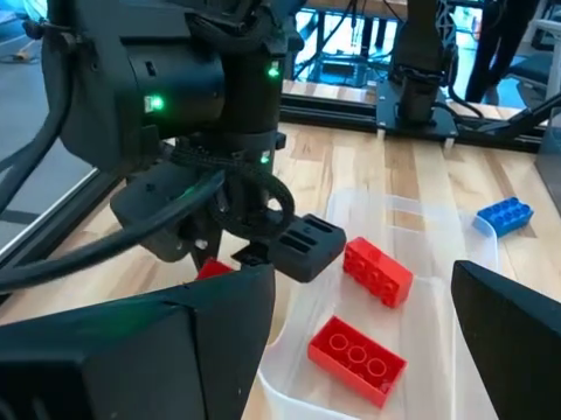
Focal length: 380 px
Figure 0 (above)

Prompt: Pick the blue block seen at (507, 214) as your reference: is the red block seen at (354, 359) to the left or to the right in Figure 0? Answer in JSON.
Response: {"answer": "left"}

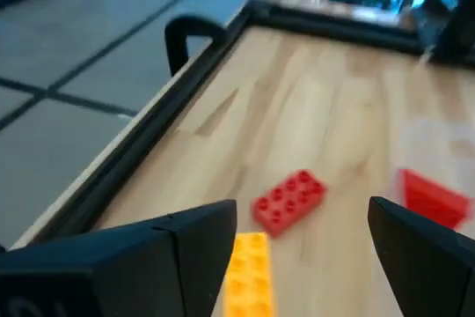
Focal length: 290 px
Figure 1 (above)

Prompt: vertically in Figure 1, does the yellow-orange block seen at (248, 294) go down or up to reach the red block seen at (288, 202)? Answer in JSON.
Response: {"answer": "up"}

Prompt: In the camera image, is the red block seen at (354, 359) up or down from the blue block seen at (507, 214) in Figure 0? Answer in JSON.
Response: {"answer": "down"}

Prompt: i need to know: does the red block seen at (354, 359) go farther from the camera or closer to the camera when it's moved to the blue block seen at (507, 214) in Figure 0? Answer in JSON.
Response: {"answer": "farther"}

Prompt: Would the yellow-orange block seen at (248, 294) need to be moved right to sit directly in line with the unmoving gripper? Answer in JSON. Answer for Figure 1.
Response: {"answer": true}

